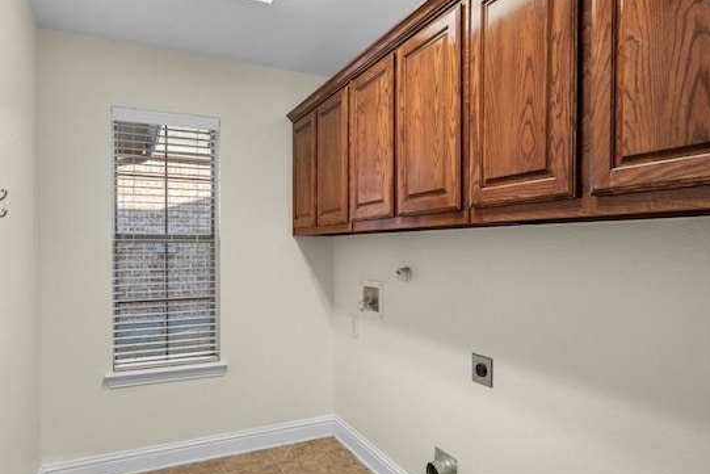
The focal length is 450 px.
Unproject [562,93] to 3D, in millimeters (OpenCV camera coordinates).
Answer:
(521, -360, 1171)

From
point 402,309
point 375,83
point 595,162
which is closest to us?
point 595,162

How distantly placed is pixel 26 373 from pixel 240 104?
1900mm

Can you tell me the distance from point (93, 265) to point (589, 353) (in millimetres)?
2474

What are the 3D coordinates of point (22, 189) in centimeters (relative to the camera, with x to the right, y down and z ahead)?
(-153, -22, 202)

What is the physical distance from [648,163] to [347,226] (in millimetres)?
1463

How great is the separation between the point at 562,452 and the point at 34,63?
3005 mm

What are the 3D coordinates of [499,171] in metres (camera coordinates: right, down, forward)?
(0.43, -0.20, 1.37)

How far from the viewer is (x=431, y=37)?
5.45 feet

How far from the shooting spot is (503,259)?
5.96ft

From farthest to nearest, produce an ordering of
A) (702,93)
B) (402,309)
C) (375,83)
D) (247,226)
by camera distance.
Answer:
(247,226)
(402,309)
(375,83)
(702,93)

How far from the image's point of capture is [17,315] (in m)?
1.89

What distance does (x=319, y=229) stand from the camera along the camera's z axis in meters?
2.62

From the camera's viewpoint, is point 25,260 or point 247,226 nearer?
point 25,260

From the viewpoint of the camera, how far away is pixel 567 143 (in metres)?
1.16

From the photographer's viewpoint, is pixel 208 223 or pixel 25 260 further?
pixel 208 223

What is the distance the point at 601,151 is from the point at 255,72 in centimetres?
239

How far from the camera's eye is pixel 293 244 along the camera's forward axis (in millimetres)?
3054

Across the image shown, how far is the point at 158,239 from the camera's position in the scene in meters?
2.69

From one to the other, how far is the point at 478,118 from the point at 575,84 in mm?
346

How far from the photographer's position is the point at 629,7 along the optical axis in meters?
1.02

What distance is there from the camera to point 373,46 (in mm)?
2007

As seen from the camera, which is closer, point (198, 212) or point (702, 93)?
point (702, 93)
